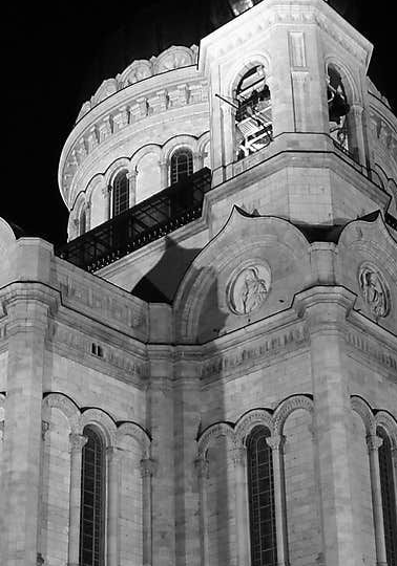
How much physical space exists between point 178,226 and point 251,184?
2.81m

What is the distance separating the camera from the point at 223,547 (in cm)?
2625

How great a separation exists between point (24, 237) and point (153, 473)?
250 inches

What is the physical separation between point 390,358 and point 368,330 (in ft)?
4.02

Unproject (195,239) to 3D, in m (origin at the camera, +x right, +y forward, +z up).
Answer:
(-0.07, 32.28, 1.20)

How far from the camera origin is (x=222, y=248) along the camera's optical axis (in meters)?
30.0

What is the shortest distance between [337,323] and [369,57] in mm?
12261

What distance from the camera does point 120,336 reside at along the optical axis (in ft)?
92.5

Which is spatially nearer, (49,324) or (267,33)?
(49,324)

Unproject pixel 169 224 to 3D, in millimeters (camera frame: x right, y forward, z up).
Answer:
(-835, 33511, 1665)

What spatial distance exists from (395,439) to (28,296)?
9.35 m

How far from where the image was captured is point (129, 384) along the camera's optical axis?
28242 mm

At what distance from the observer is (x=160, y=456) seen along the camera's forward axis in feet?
90.8

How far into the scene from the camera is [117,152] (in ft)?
136

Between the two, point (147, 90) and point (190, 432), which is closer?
point (190, 432)

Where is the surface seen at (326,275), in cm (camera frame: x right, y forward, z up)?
(297, 2696, 17)

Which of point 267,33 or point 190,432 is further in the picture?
point 267,33

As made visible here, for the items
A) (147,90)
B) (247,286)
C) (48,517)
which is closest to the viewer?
(48,517)

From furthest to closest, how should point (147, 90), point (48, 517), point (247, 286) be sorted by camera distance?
point (147, 90), point (247, 286), point (48, 517)

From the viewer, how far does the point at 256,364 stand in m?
27.9

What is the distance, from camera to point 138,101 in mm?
41252

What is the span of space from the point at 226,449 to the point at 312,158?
8.41 metres

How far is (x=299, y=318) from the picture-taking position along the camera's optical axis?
27.1 m
